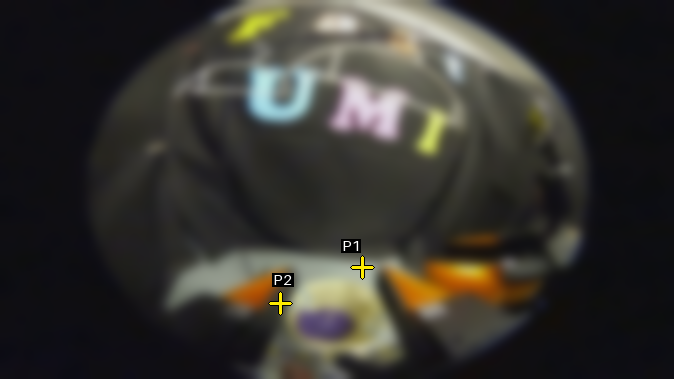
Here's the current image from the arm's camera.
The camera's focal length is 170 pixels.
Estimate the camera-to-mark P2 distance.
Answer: 8.9 cm
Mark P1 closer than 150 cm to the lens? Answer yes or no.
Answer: Yes
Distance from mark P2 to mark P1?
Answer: 100.4 cm
